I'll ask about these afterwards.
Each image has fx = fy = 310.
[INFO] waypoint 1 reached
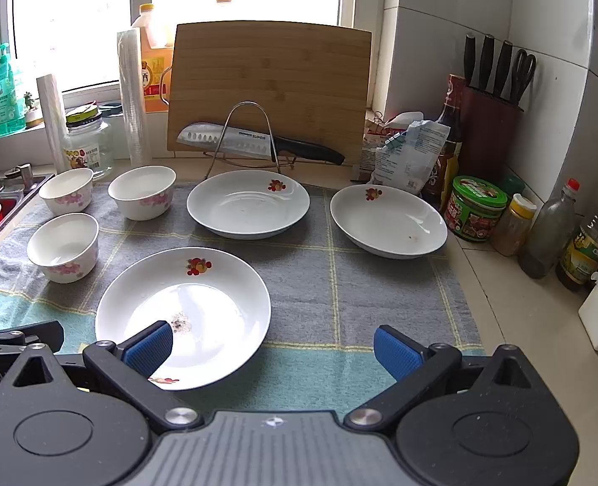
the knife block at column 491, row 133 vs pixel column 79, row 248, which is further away the knife block at column 491, row 133
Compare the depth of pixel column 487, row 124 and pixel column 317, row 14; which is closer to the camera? pixel column 487, row 124
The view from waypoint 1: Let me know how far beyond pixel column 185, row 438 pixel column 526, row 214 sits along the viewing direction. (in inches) roughly 14.3 in
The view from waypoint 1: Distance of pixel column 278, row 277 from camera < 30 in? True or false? true
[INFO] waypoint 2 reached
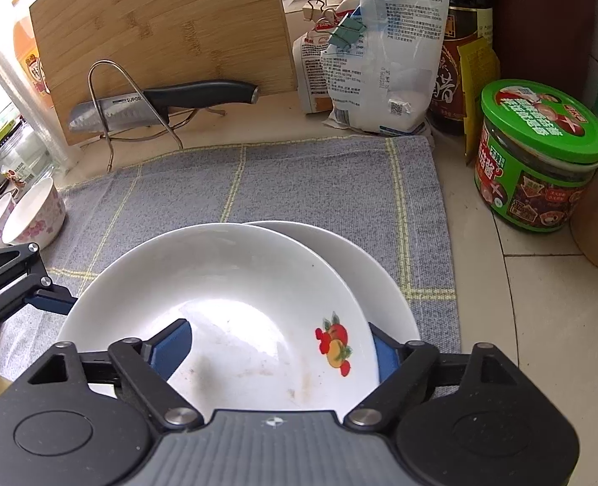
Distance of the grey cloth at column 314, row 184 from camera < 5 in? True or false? false
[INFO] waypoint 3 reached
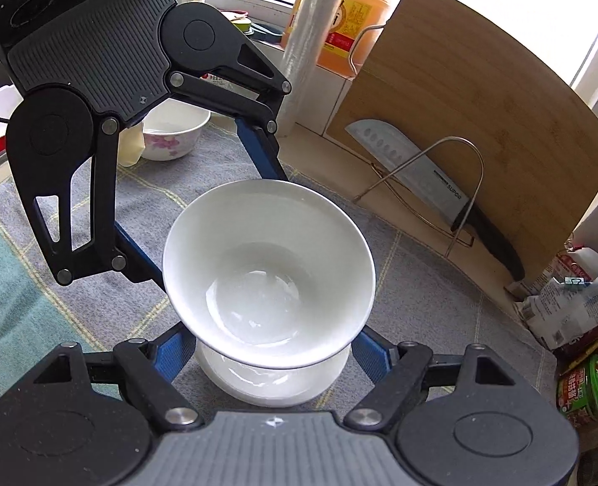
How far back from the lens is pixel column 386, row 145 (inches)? roughly 14.1 in
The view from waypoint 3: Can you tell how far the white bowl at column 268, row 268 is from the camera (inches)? roughly 7.0 in
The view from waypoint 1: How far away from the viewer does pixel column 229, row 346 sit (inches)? roughly 11.4 in
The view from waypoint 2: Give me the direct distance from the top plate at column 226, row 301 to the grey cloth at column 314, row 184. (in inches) roughly 5.5 in
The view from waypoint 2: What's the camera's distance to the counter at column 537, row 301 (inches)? roughly 6.4 in
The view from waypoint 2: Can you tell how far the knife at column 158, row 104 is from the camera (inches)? roughly 11.4 in
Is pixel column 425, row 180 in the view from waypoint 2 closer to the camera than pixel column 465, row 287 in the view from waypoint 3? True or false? true
